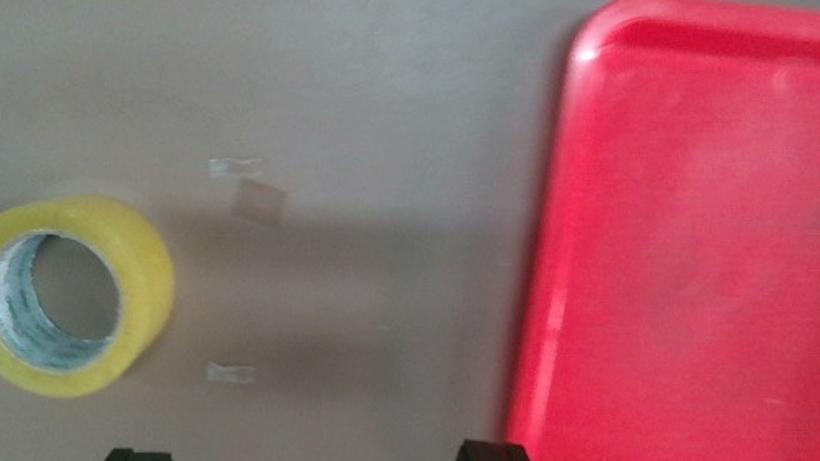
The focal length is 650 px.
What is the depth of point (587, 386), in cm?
40.6
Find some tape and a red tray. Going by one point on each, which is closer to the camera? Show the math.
Tape: pixel (12, 332), depth ≈ 36.7 cm
Red tray: pixel (699, 401), depth ≈ 40.7 cm
Depths: 36.7 < 40.7
Closer: tape
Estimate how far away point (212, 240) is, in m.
0.394
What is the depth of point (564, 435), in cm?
41.3
